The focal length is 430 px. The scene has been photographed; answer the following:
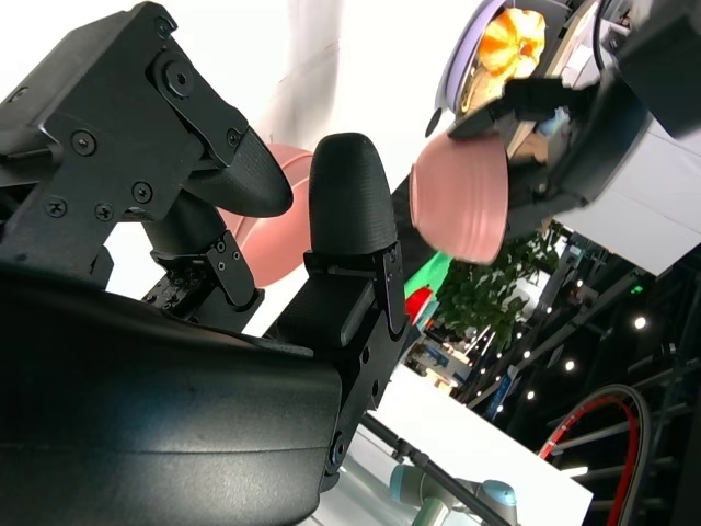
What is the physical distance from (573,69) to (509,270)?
86.71 inches

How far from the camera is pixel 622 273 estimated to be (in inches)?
172.04

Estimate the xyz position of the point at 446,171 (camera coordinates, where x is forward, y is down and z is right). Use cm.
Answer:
(32.7, -7.1, 7.0)

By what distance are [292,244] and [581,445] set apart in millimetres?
4792

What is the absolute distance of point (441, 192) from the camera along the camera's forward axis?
1.077 feet

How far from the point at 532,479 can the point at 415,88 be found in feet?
6.55

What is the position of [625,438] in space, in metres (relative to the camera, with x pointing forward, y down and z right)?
(3.657, 1.482, 2.333)

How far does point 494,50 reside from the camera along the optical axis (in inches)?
25.71

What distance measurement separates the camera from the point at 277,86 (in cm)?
33.5

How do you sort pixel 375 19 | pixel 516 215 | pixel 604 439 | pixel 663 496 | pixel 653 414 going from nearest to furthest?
pixel 516 215 < pixel 375 19 < pixel 663 496 < pixel 653 414 < pixel 604 439

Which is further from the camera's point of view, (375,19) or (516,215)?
(375,19)

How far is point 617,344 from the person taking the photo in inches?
171.28

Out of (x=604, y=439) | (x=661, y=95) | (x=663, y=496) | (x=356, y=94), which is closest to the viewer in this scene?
(x=661, y=95)

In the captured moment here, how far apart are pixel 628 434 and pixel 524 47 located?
3.99 metres

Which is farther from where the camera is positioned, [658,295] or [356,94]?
[658,295]

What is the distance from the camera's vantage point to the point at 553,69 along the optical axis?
1.76m

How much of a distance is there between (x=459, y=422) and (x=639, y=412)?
220.7 cm

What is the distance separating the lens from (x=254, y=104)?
12.74 inches

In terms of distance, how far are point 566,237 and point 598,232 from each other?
236.7 cm

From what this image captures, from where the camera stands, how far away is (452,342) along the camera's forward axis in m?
4.69

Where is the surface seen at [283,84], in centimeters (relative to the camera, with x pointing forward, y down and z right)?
(34.0, -14.3, -5.6)

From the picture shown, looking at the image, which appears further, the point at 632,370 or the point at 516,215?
the point at 632,370

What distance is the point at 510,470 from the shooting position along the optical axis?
1996 millimetres
